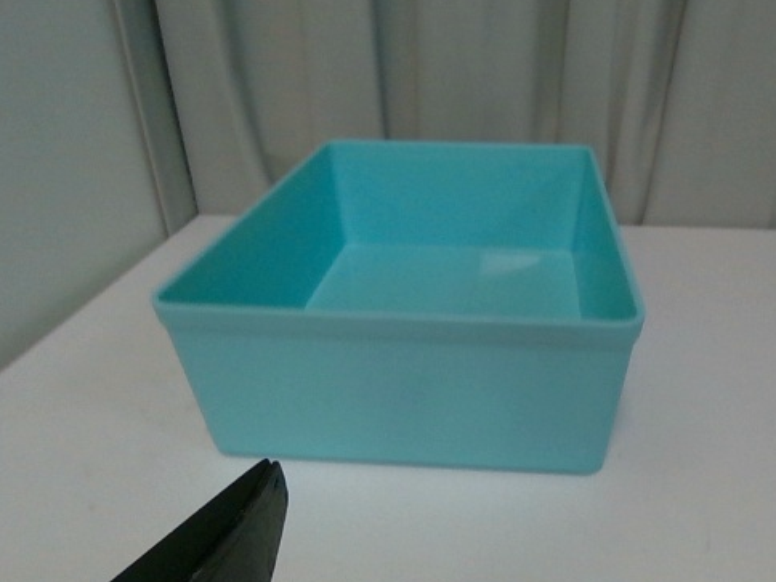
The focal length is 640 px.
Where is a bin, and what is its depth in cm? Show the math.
Location: (412, 379)
Edges: (163, 289), (643, 313)
Size in pixels = sqrt((643 - 163)^2 + (313 - 289)^2) = 481 px
Physical size: about 24.8 cm
Depth = focal length * physical size / size in pixels = 640 * 24.8 / 481 = 33.0 cm
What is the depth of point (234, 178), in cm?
66.8
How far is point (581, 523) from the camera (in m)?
0.352
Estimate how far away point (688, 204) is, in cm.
64.8
